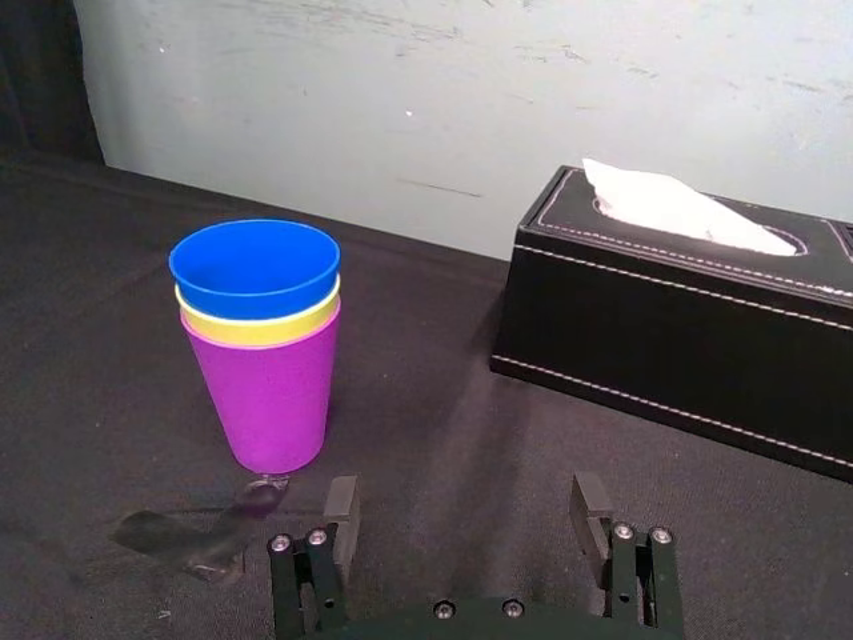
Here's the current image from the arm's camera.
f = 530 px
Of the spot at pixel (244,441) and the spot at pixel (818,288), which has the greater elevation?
spot at pixel (818,288)

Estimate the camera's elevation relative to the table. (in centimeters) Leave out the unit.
20.1

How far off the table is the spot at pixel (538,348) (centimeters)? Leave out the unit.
2.6

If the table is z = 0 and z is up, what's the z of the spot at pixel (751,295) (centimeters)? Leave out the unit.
9.0

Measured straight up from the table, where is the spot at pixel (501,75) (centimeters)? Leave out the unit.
10.5

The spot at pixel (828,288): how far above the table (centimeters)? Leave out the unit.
9.6

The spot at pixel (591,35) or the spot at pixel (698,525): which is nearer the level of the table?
spot at pixel (698,525)

